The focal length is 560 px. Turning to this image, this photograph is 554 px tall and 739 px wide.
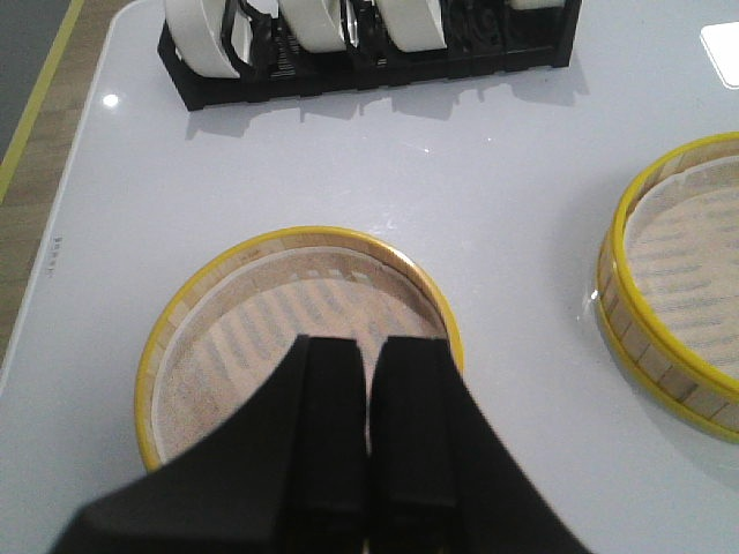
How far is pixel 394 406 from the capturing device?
92 millimetres

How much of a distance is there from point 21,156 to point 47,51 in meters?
0.468

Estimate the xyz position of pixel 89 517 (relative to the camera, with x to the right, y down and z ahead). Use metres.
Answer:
(-0.031, 0.029, 0.063)

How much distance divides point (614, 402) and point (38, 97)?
223.5 cm

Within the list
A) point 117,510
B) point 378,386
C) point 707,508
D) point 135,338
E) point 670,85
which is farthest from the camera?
point 670,85

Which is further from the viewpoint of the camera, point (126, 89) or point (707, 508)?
point (126, 89)

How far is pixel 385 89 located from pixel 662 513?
0.443 m

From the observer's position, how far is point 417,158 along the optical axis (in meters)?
0.540

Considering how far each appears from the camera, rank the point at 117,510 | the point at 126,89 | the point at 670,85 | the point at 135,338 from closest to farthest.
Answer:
the point at 117,510 < the point at 135,338 < the point at 670,85 < the point at 126,89

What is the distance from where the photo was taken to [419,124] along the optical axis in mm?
564

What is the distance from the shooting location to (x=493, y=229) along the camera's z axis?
1.597 feet

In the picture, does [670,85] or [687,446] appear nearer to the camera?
[687,446]

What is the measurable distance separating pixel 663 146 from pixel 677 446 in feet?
0.870

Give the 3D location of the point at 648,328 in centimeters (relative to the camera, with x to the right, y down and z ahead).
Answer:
(17.3, 4.8, 35.6)

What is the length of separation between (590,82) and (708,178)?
17.2 centimetres

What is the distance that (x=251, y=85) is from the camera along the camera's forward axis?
0.596m

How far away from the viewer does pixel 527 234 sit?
1.569ft

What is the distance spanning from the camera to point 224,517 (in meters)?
0.065

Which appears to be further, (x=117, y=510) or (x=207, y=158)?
(x=207, y=158)

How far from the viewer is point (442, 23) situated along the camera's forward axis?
589mm

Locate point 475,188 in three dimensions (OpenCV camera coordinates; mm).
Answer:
(95, -57, 512)

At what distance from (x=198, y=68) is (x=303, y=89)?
10.7 cm

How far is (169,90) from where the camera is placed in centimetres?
63.8
